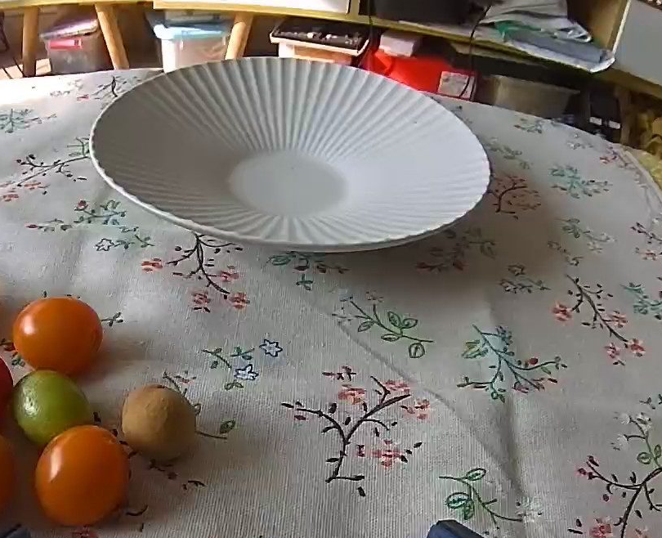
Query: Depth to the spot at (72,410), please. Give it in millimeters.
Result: Around 193 mm.
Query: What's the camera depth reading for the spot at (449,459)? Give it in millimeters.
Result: I'd estimate 218 mm.
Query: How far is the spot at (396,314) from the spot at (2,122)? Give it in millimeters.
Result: Estimated: 308 mm.
